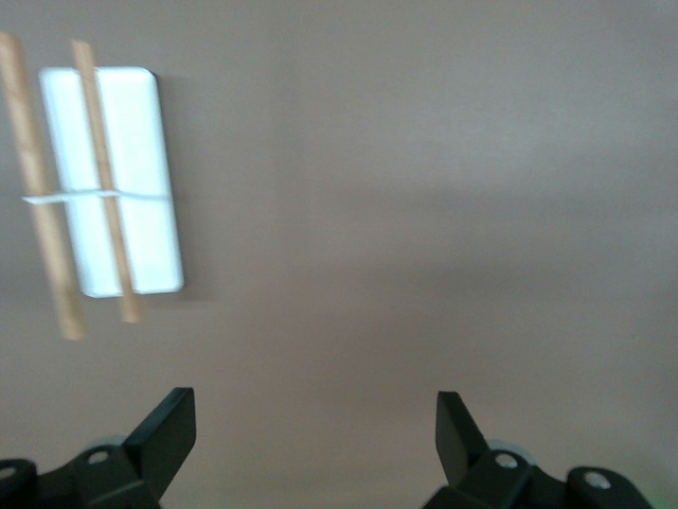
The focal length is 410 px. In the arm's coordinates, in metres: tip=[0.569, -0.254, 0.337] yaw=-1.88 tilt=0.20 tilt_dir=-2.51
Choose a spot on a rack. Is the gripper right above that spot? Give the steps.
Rack: pixel (106, 181)
Spot straight below the gripper: (288, 255)
Offset right in the image ≈ -0.156 m
Offset up in the image ≈ 0.092 m
Image right, in the arm's axes = (cos(yaw), sin(yaw)) = (cos(-1.88), sin(-1.88)) = (-0.304, -0.953)
Image up, in the arm's axes = (-sin(yaw), cos(yaw)) = (0.953, -0.304)
Move = offset right × image right + offset up × image up = -0.156 × (-0.304, -0.953) + 0.092 × (0.953, -0.304) = (0.135, 0.121) m
Goal = tip + move = (0.569, -0.254) + (0.135, 0.121) = (0.704, -0.133) m
Distance to move = √(0.135² + 0.121²) = 0.181 m
Lined up (within 0.02 m)? 0.181 ≥ 0.02, so no
